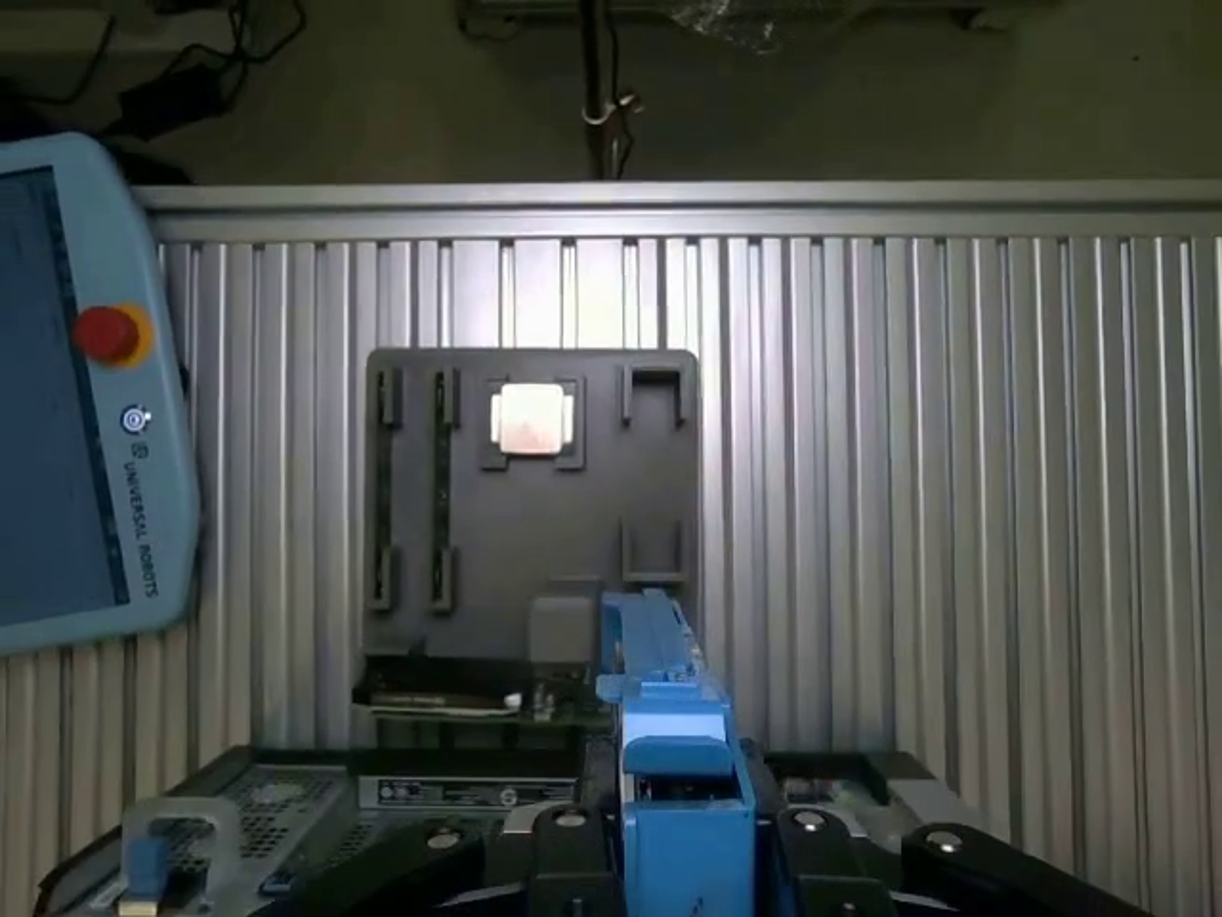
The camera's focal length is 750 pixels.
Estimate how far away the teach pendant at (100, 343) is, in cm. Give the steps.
Physical size ≈ 28.7 cm
Opposite edges: (100, 146), (100, 637)
Size in the image = 637 - 146 = 491 px
Distance = focal length * physical size / size in the image = 750 * 28.7 / 491 = 43.8 cm
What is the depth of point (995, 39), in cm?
133.7
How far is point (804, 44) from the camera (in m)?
1.32
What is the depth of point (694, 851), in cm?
9.9
